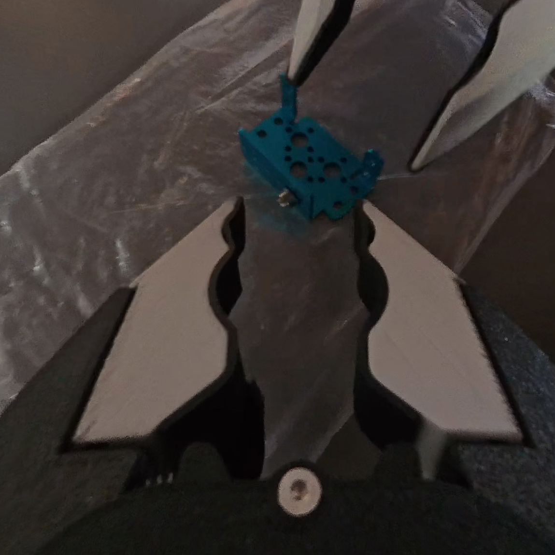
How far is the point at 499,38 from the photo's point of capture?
0.321 ft

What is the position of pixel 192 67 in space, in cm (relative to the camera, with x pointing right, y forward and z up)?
(-4.0, 18.5, 10.4)

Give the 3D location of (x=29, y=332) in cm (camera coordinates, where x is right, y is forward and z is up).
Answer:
(-9.4, 16.1, -2.0)

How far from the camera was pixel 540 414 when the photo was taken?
0.212ft

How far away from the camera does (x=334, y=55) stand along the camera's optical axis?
0.184 metres

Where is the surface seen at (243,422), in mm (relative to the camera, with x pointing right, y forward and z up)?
(-11, 151, -52)

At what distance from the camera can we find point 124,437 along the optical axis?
0.067 m

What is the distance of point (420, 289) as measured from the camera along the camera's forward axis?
0.295 ft

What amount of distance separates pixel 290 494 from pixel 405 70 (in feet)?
0.634

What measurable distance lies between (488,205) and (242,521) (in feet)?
0.535

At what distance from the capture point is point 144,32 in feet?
0.625

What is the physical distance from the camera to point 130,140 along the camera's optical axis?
0.178 meters

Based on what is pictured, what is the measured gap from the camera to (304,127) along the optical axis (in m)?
0.170

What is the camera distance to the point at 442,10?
0.188m

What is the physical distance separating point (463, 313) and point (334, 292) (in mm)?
79
